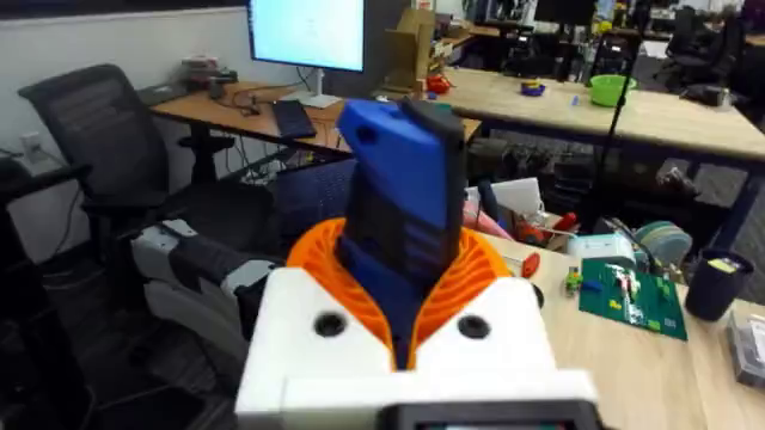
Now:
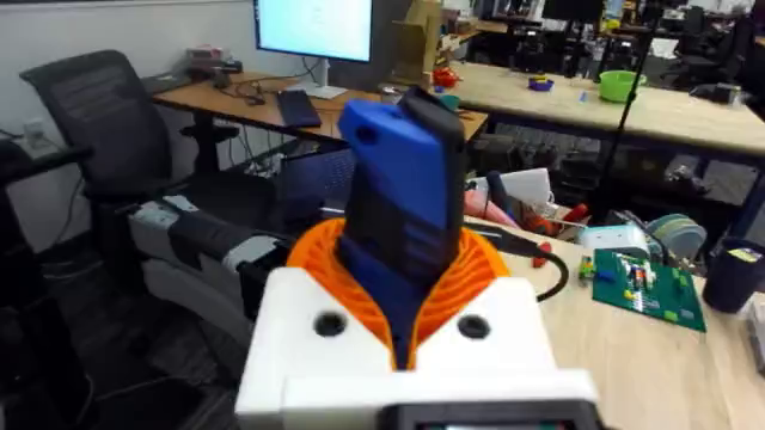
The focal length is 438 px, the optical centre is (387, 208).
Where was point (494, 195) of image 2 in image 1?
[485, 205]
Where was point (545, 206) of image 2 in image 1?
[536, 214]
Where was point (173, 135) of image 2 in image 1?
[171, 146]
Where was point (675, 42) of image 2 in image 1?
[665, 44]
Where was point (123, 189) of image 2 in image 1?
[122, 203]
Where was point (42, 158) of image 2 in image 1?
[42, 175]
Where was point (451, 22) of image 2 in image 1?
[444, 26]
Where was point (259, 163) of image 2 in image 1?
[256, 170]
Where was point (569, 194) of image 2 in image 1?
[563, 197]
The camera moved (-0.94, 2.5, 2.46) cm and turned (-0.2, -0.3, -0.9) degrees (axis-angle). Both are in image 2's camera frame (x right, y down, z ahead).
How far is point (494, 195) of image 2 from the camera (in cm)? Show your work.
Match in image 1: (485, 205)
Lens distortion: small
Corrected for the turn = (485, 205) rotated by (0.2, 0.3, 0.9) degrees = (487, 205)
Disparity in y = 205 - 195 = 10 px
Pixels from centre = 205 - 208 = -3 px
Depth = (focal length * move down - pixels from centre * move ahead) / disparity = (438 * 2.5 - (-3) * 2.46) / 10 = (1095 - (-7.38)) / 10 = 1102.38 / 10 = 110.2 cm
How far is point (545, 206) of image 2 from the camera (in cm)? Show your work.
Match in image 1: (536, 214)
Lens distortion: small
Corrected for the turn = (536, 214) rotated by (0.2, 0.3, 0.9) degrees = (538, 215)
Disparity in y = 215 - 206 = 9 px, too small to triangulate
Estimated depth: about 110.5 cm
